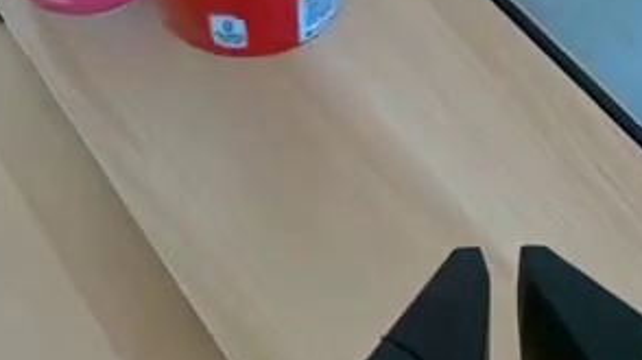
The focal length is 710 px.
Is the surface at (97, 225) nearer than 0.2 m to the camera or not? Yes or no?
No
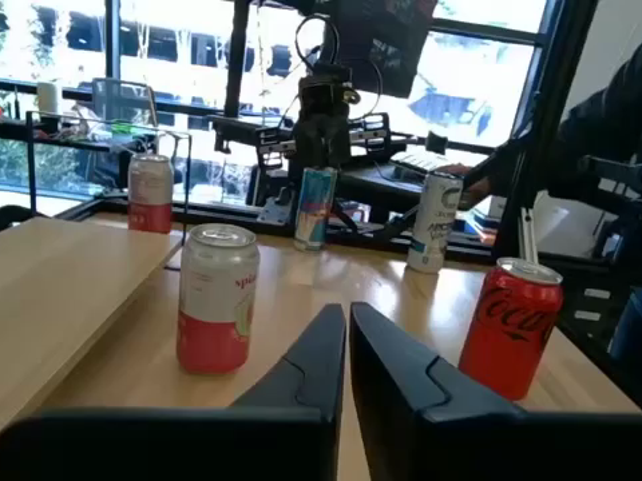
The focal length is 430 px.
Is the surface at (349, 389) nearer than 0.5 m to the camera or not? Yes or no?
Yes
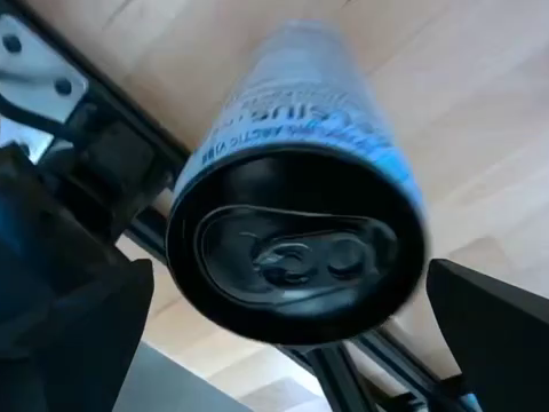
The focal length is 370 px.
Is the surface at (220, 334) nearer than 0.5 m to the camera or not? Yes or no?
Yes
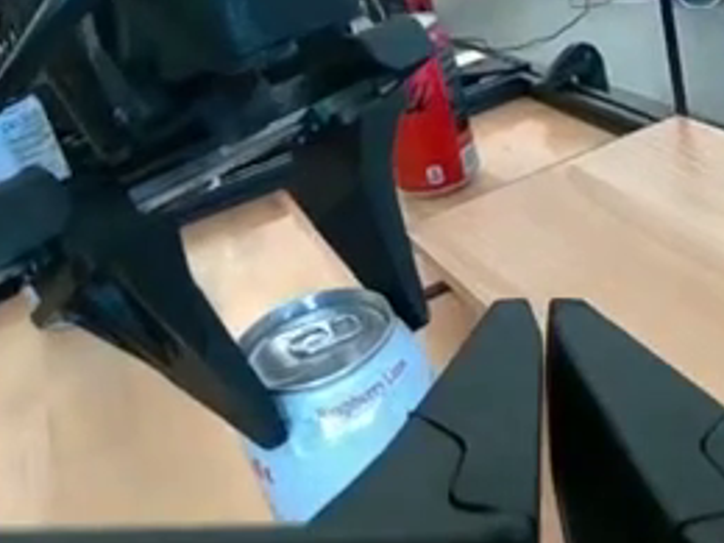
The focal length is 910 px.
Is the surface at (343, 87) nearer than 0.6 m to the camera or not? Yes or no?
Yes
